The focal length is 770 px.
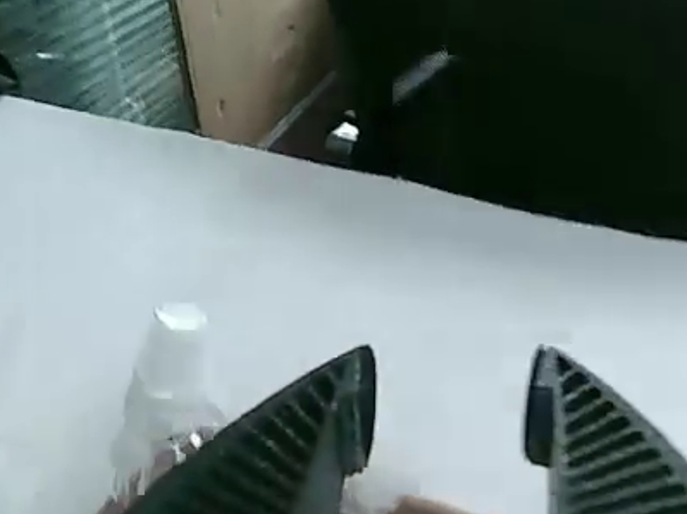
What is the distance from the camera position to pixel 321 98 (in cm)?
152.7

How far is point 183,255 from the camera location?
1.510 ft

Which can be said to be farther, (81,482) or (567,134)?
(567,134)

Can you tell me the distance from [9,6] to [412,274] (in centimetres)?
69.6

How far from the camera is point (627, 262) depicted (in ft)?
1.45

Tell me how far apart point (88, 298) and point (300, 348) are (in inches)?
4.77

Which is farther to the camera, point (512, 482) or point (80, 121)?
point (80, 121)

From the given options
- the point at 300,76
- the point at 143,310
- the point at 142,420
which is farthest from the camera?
the point at 300,76

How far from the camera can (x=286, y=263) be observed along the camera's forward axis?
0.45 m

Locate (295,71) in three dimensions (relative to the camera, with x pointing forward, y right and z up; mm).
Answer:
(1423, -86, 337)

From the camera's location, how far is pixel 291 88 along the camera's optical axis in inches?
56.07

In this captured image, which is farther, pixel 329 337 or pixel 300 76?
pixel 300 76

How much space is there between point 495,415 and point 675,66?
258 mm

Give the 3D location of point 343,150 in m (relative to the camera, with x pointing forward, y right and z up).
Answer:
(0.724, 0.000, 0.099)

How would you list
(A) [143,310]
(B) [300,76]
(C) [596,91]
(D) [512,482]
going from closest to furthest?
(D) [512,482], (A) [143,310], (C) [596,91], (B) [300,76]

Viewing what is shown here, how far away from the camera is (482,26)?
1.712 ft

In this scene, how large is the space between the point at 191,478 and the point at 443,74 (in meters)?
0.52

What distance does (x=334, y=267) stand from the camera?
1.467 feet

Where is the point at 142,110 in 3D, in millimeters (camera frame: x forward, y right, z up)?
(1149, -284, 209)

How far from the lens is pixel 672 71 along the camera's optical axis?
47.0 centimetres

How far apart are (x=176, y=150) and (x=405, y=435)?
28.1 centimetres

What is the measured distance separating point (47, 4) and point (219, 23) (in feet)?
0.94

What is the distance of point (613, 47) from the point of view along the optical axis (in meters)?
0.47
